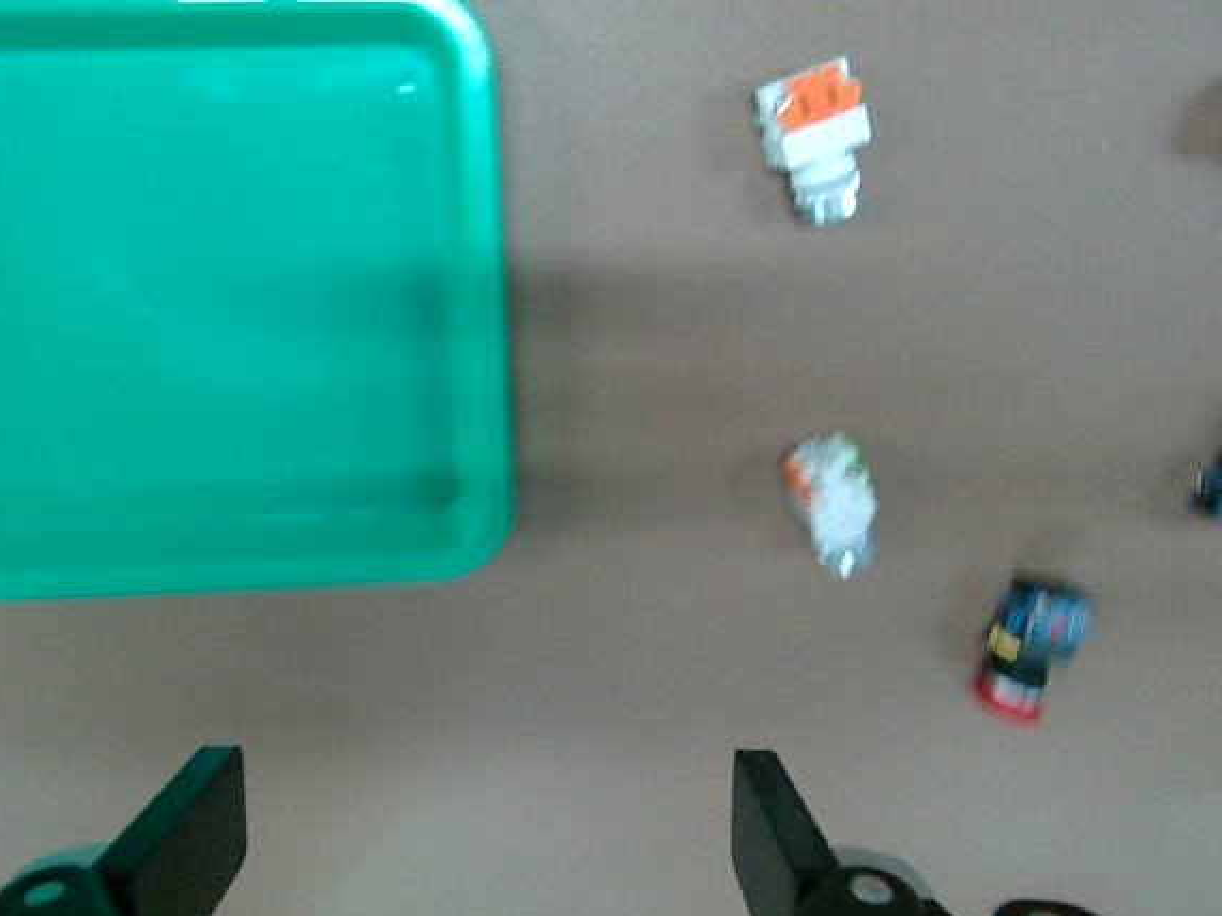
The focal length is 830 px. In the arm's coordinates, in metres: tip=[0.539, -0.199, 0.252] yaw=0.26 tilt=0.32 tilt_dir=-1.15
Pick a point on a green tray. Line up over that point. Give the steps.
Green tray: pixel (182, 339)
Spot straight below the gripper: (492, 388)
Error right in the image ≈ -0.143 m
Error up in the image ≈ 0.023 m
Image right, in the arm's axes = (cos(yaw), sin(yaw)) = (cos(0.26), sin(0.26)) = (0.966, 0.257)
Image up, in the arm's axes = (-sin(yaw), cos(yaw)) = (-0.257, 0.966)
Move = error right × image right + error up × image up = -0.143 × (0.966, 0.257) + 0.023 × (-0.257, 0.966) = (-0.144, -0.015) m
Target = tip + move = (0.539, -0.199) + (-0.144, -0.015) = (0.395, -0.214) m
Distance to move = √((-0.144)² + (-0.015)²) = 0.145 m
Lined up already (within 0.02 m)? 0.145 ≥ 0.02, so no
